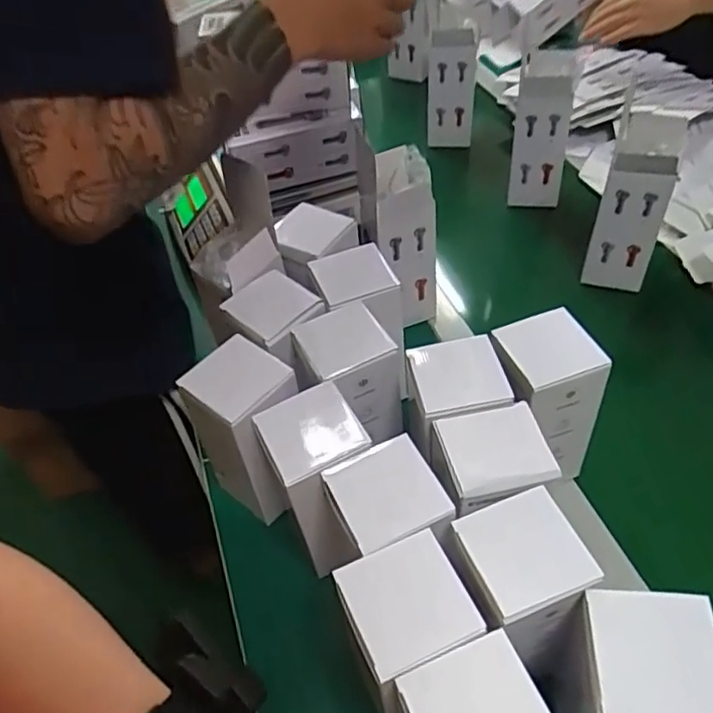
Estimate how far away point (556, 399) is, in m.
0.518
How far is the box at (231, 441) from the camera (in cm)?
57.4
